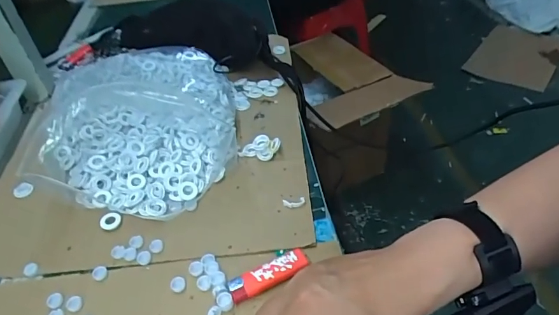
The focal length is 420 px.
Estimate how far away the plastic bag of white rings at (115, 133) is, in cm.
58.7
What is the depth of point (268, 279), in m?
0.41
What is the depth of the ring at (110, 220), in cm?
48.0
